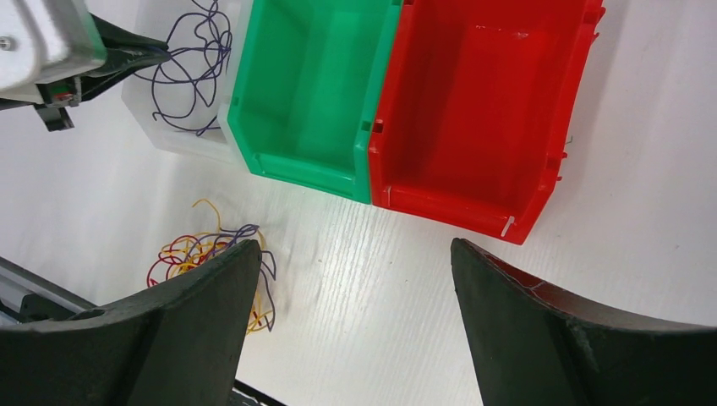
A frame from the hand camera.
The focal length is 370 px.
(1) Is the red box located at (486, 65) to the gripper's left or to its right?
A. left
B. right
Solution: B
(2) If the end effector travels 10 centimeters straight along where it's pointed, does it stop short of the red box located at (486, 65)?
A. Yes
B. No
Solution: A
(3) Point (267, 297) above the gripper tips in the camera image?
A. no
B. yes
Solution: A
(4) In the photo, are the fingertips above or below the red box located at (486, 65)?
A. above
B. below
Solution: B
